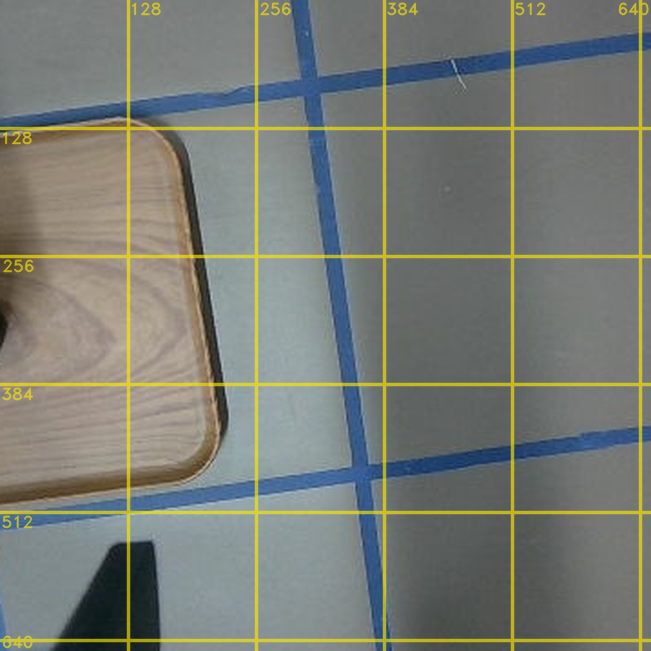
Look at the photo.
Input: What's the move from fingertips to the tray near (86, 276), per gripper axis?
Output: 0.170 meters left; 0.007 meters up; 0.350 meters forward
